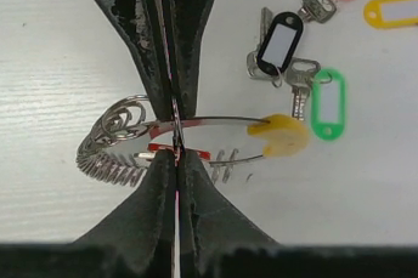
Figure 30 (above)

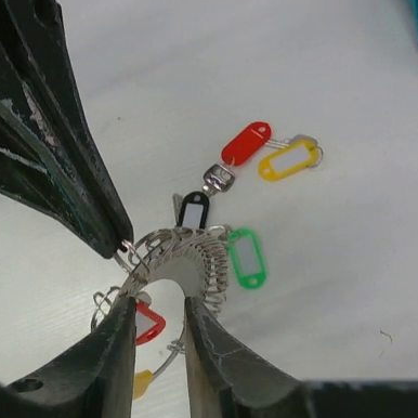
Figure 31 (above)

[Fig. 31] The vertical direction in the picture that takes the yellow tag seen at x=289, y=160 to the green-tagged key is down.
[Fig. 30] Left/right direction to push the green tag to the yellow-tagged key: right.
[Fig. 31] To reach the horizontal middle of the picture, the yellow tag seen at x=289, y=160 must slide left.
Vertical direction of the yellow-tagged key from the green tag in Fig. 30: up
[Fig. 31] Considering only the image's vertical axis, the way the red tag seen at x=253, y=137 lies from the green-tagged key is up.
